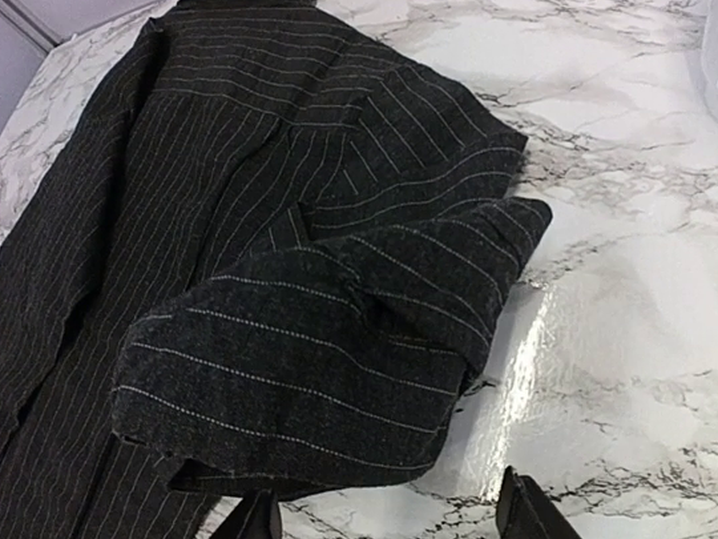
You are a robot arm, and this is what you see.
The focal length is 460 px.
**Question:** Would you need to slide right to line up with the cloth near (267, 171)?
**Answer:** nope

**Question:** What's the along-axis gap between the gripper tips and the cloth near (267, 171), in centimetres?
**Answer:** 19.3 centimetres

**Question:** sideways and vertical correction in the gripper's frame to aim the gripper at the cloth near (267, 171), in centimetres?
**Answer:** 6.0 centimetres to the left, 3.3 centimetres up

